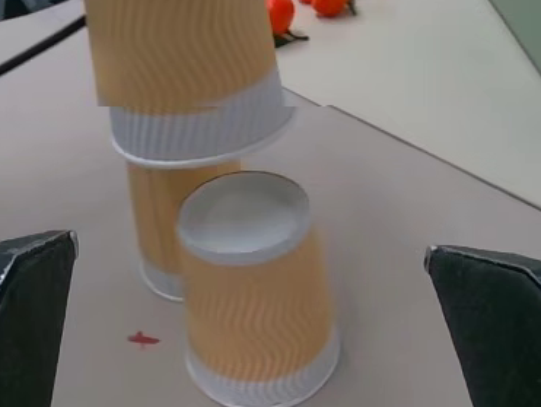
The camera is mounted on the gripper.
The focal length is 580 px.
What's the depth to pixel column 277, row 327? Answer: 22.3 centimeters.
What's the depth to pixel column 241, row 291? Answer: 21.3 centimeters.
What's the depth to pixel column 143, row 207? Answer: 27.4 centimeters.
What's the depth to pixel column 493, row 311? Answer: 8.6 centimeters.
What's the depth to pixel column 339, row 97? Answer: 46.2 centimeters.
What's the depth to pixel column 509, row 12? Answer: 51.7 centimeters.
